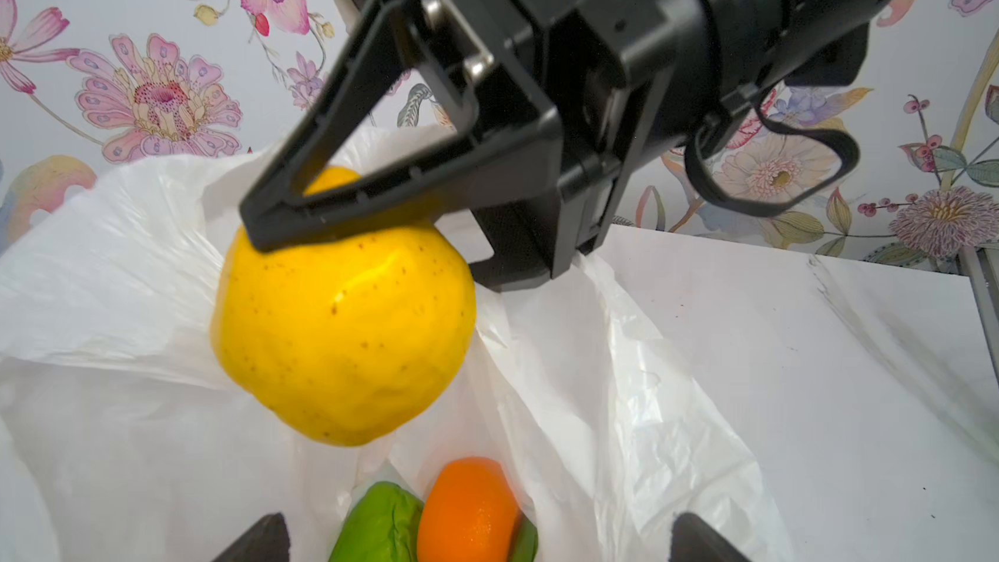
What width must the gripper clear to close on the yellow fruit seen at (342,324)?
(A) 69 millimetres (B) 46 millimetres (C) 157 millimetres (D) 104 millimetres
(A) 69 millimetres
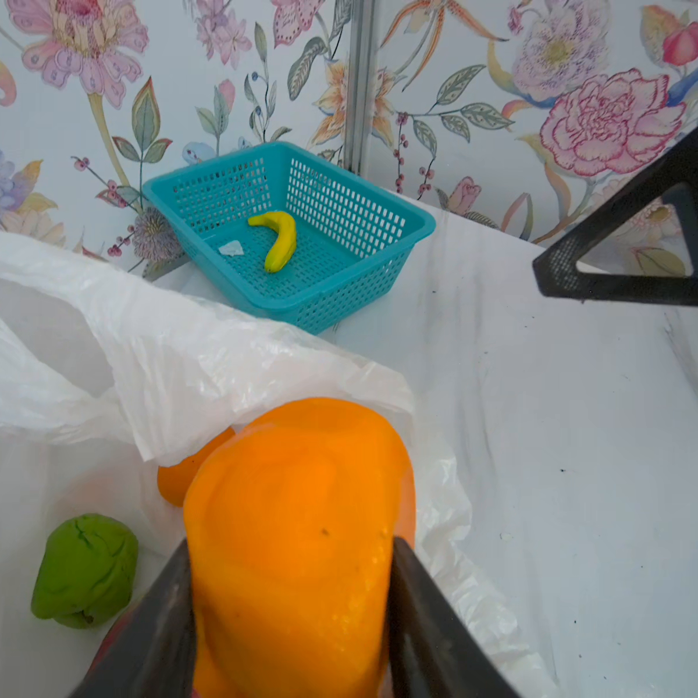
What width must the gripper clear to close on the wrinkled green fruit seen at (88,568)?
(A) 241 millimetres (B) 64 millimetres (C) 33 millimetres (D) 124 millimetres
(B) 64 millimetres
